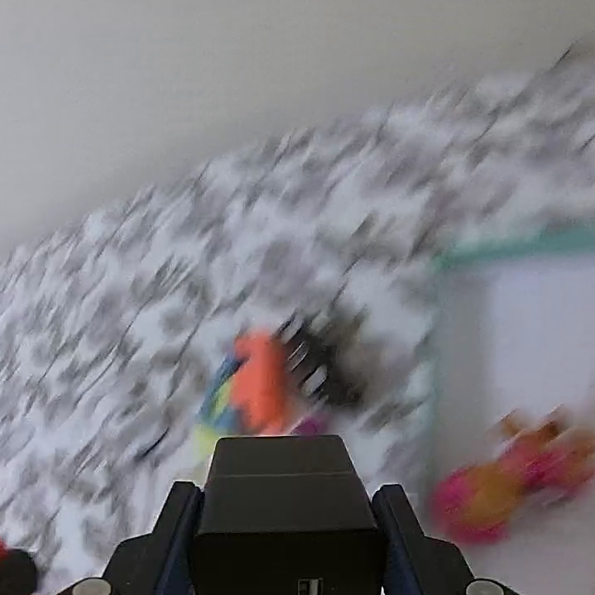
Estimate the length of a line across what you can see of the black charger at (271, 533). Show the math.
Real size: about 3.8 cm
Edge pixels: (193, 536), (381, 530)
Size in the image = sqrt((381 - 193)^2 + (536 - 530)^2) = 188 px
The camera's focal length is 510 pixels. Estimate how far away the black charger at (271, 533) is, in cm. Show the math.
Distance = focal length * real size / size in the image = 510 * 3.8 / 188 = 10.3 cm
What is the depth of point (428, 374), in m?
0.292
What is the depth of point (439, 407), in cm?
27.4
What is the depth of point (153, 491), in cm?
35.0
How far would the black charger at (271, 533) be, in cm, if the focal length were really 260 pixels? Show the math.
Distance = focal length * real size / size in the image = 260 * 3.8 / 188 = 5.3 cm
